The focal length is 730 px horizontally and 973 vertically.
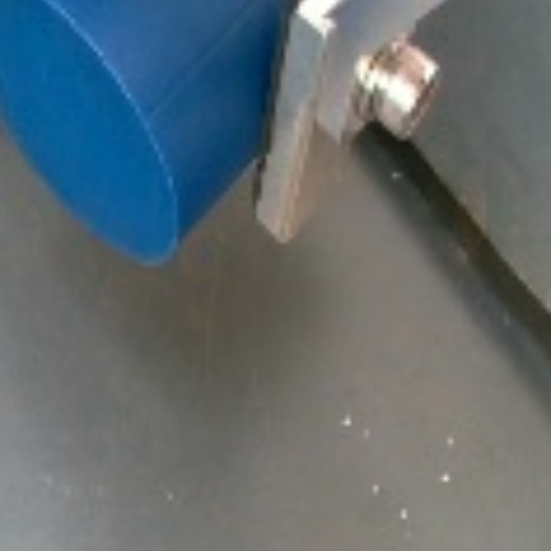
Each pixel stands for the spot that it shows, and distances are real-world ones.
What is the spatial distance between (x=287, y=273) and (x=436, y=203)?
0.159ft

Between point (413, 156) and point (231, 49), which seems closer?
point (231, 49)

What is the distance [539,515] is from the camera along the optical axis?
186mm

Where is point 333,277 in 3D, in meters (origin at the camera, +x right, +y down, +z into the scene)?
(0.015, 0.000, 0.203)

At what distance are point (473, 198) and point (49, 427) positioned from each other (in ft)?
0.393

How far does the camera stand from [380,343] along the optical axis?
0.197 m

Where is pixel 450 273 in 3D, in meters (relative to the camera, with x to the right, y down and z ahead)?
(0.046, -0.001, 0.212)

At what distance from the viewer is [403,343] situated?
199 millimetres

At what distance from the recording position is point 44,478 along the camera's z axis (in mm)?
162

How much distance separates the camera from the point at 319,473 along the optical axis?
178mm

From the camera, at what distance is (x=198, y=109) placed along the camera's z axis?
117mm

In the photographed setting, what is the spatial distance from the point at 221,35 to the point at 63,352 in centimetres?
8.4

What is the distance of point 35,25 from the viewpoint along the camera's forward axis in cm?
11.6

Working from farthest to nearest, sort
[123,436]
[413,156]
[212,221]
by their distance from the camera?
[413,156], [212,221], [123,436]

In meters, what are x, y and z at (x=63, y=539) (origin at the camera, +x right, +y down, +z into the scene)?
(-0.047, 0.044, 0.158)

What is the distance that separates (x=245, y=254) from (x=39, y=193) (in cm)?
5.8

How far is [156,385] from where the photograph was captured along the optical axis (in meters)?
0.178

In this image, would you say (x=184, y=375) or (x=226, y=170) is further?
(x=184, y=375)

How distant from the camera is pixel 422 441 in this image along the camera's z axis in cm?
18.8

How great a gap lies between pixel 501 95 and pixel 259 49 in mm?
101

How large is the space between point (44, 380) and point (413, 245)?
10.5 centimetres

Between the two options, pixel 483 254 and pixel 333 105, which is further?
pixel 483 254

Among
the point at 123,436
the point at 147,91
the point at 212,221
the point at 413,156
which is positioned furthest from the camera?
the point at 413,156
